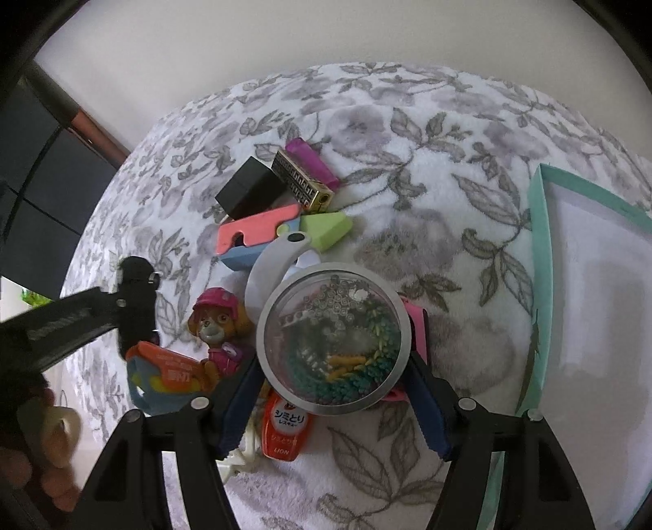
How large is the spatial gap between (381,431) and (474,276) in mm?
109

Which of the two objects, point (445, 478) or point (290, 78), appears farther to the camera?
point (290, 78)

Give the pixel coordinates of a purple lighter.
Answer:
(311, 165)

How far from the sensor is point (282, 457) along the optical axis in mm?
119

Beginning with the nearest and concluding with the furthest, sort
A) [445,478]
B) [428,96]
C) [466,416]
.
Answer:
[466,416] → [445,478] → [428,96]

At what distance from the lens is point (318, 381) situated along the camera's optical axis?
3.64 inches

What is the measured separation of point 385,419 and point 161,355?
0.471 ft

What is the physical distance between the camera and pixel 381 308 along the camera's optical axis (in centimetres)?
9.9

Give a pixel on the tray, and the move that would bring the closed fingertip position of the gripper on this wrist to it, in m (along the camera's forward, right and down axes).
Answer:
(540, 260), offset (-0.016, 0.128, -0.053)

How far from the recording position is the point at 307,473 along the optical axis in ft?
0.418

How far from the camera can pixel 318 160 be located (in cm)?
19.7

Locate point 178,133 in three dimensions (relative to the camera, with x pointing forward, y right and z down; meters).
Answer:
(0.366, -0.307, -0.309)

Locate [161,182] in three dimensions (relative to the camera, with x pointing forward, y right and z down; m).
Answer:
(0.305, -0.268, -0.166)

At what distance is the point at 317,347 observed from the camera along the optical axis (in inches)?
3.79

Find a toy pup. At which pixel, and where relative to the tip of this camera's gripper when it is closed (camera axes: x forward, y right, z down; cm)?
(217, 326), offset (1.9, -7.3, -1.1)

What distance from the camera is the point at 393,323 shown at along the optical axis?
97mm

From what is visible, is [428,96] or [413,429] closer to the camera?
[413,429]

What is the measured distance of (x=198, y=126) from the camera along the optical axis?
0.340m

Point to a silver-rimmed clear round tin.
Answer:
[330,338]

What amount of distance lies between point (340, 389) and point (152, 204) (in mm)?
372

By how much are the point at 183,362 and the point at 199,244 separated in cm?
12.1
